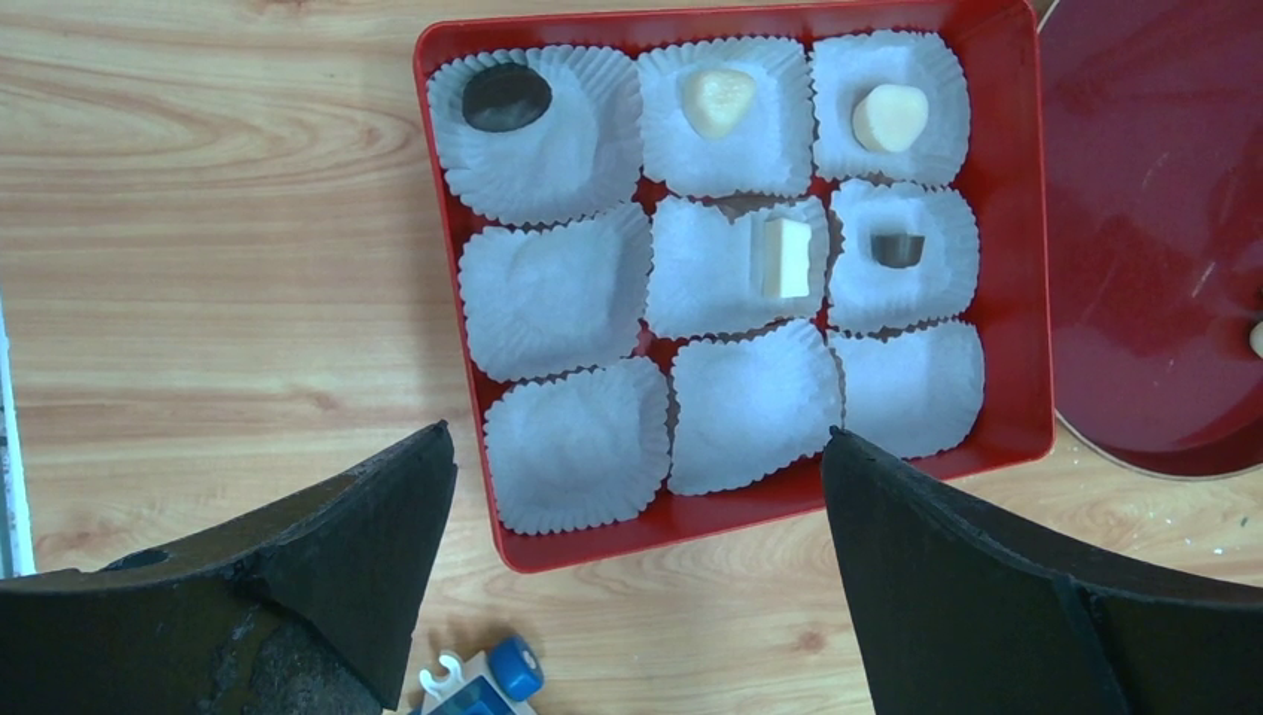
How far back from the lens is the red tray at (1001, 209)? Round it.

30 cm.

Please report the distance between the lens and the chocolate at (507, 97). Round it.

26 cm.

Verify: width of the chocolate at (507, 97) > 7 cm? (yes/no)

No.

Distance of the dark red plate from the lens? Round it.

34 cm.

